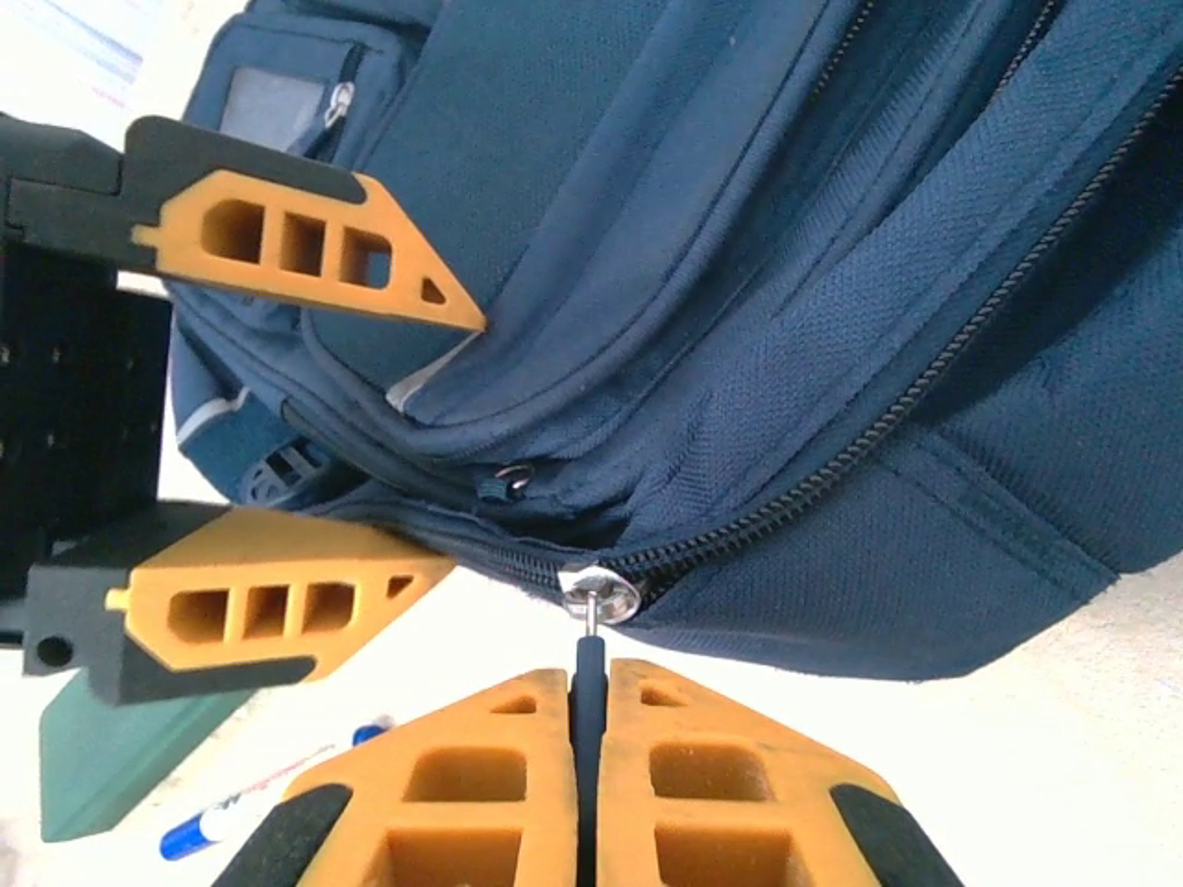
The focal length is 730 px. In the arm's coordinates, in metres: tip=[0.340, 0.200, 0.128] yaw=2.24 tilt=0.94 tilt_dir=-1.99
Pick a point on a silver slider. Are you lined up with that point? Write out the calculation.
Silver slider: at (599, 594)
Spot straight below the gripper: (838, 696)
Gap right in the image ≈ -0.005 m
Gap up in the image ≈ 0.015 m
Image right, in the arm's axes = (cos(yaw), sin(yaw)) = (cos(2.24), sin(2.24)) = (-0.620, 0.784)
Image up, in the arm's axes = (-sin(yaw), cos(yaw)) = (-0.784, -0.620)
Move = gap right × image right + gap up × image up = -0.005 × (-0.620, 0.784) + 0.015 × (-0.784, -0.620) = (-0.009, -0.013) m
Goal = tip + move = (0.340, 0.200) + (-0.009, -0.013) = (0.331, 0.187) m
Distance to move = √((-0.009)² + (-0.013)²) = 0.016 m
Lined up (within 0.02 m)? 0.016 < 0.02, so yes
